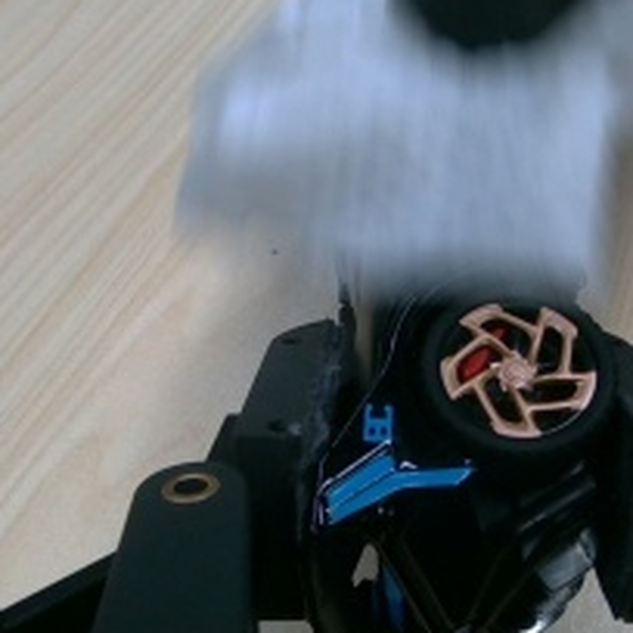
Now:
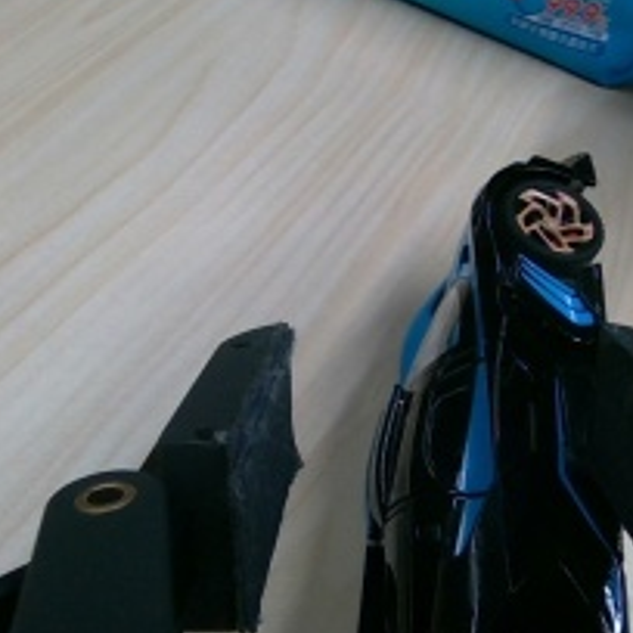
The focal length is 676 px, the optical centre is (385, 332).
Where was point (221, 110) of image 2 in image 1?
[106, 8]
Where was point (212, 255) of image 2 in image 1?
[93, 117]
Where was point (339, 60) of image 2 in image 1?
out of view
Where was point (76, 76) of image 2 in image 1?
out of view
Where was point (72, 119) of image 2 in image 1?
out of view
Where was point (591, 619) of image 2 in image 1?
on the gripper
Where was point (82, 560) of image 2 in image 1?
on the gripper
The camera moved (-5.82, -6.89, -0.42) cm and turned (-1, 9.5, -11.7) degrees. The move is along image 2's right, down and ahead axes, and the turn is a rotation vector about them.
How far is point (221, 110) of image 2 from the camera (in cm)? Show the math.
Same point in image 1: (106, 8)
Lens distortion: small
With the camera's turn undone = (106, 8) rotated by (1, -9.5, 11.7) degrees = (44, -100)
Shift in y = -100 - 110 = -210 px
Pixels from centre = -100 - 332 = -432 px
Depth = (focal length · move down - pixels from centre · move ahead) / shift = (676 · (-6.89) - (-432) · (-0.42)) / (-210) = (-4657.64 - 181.44) / (-210) = -4839.08 / (-210) = 23.0 cm
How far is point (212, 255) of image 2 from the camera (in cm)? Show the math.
Same point in image 1: (93, 117)
Lens distortion: small
With the camera's turn undone = (93, 117) rotated by (1, -9.5, 11.7) degrees = (5, 13)
Shift in y = 13 - 255 = -242 px
Pixels from centre = 13 - 332 = -319 px
Depth = (focal length · move down - pixels from centre · move ahead) / shift = (676 · (-6.89) - (-319) · (-0.42)) / (-242) = (-4657.64 - 133.98) / (-242) = -4791.62 / (-242) = 19.8 cm
